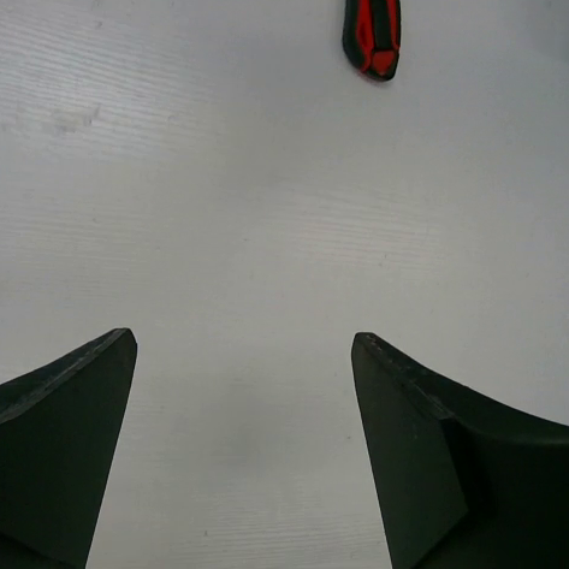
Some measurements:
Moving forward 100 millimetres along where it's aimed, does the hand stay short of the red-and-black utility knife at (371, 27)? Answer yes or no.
yes
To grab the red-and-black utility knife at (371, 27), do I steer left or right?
right
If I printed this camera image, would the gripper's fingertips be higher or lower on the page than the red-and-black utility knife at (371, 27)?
lower
